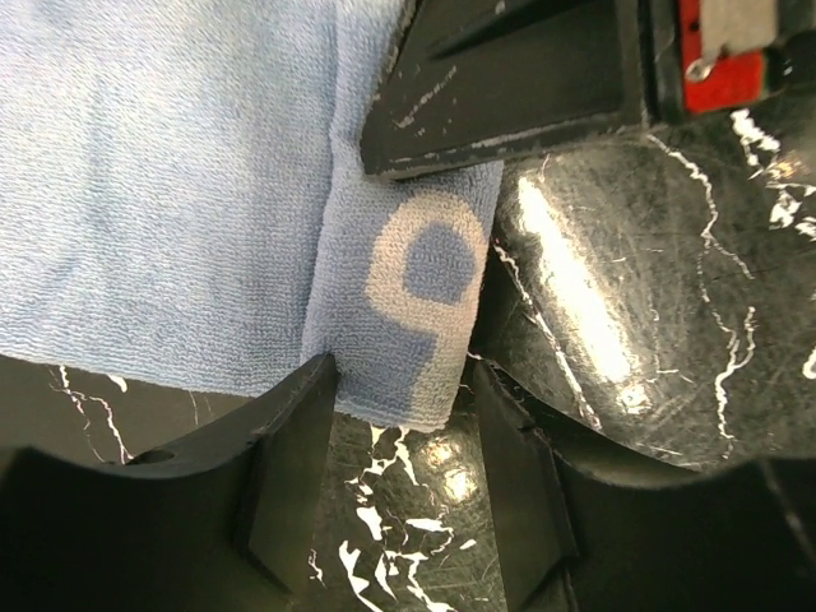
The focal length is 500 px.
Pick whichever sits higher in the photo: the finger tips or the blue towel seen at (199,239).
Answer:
the blue towel seen at (199,239)
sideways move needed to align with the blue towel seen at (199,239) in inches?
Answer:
left by 2.3 inches
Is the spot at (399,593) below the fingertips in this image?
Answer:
yes
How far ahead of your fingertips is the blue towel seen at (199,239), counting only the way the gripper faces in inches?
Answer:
1.1 inches
